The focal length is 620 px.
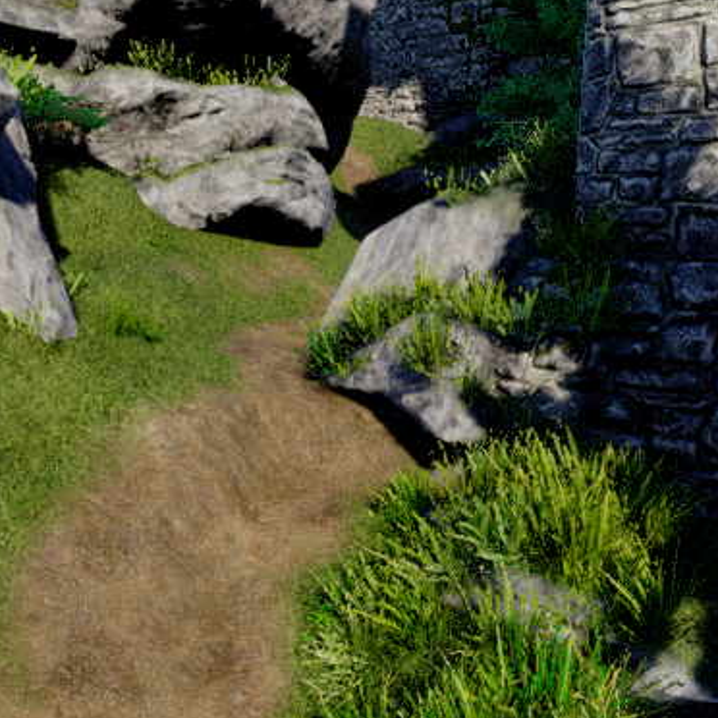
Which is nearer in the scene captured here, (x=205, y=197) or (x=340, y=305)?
(x=340, y=305)

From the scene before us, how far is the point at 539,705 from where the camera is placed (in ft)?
12.6

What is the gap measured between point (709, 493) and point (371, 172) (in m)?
17.2

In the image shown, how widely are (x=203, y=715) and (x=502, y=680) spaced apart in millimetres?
2226

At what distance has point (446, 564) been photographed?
17.0 ft

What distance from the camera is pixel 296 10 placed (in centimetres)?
1401

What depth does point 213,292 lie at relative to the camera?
34.0 feet

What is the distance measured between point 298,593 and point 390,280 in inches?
168

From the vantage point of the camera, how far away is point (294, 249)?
43.9 feet

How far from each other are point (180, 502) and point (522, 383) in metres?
3.70

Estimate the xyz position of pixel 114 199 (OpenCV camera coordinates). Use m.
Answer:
(-3.93, -2.60, 11.11)

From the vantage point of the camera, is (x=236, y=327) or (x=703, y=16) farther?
(x=236, y=327)

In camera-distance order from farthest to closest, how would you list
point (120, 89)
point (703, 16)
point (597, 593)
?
point (120, 89) > point (703, 16) > point (597, 593)

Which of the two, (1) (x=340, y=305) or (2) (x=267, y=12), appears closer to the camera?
(1) (x=340, y=305)

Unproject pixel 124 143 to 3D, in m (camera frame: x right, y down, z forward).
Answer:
(-4.17, -3.90, 12.34)

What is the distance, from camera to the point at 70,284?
883cm

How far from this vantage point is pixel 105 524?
5.60 meters

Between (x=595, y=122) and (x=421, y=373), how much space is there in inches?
139

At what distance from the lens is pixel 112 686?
4.59m

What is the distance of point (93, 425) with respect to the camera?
21.1ft

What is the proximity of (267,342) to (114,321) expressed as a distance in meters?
2.25

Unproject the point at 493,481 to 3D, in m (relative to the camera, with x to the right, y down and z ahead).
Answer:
(1.20, 1.09, 5.27)

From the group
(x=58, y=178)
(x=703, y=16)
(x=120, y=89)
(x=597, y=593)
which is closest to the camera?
(x=597, y=593)
